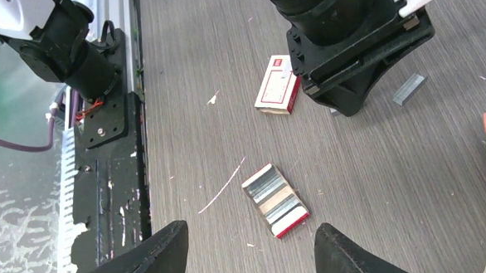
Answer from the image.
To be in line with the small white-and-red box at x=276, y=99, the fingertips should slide 2.6 centimetres right.
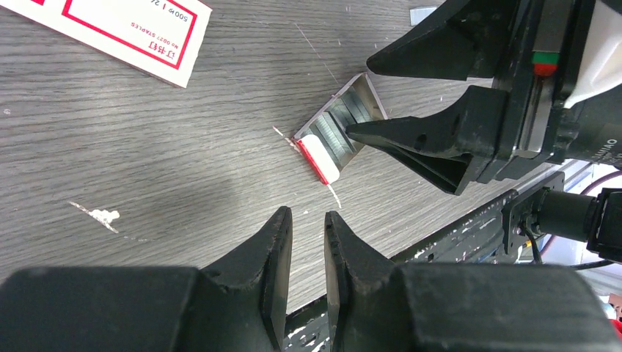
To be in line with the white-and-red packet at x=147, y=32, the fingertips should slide 6.5 centimetres left.
